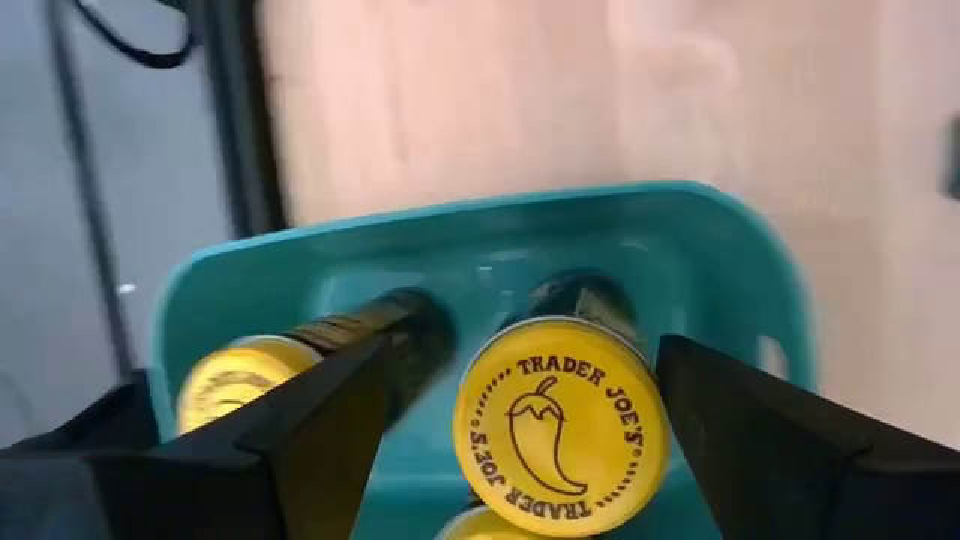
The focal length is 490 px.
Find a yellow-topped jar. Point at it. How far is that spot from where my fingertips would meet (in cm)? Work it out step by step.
Where the fingertips would meet: at (528, 359), depth ≈ 11.0 cm
Yellow-topped jar: at (561, 432), depth ≈ 10.1 cm
Ahead = object depth - fingertip depth = 10.1 - 11.0 = -0.9 cm
Right of the fingertips ≈ 0.6 cm
Down from the fingertips ≈ 1.4 cm
Distance = √(ahead² + right² + down²) = √((-0.9)² + 0.6² + 1.4²) = 1.8 cm
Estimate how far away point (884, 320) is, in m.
0.18
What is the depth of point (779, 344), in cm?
13.9
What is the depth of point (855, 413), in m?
0.07
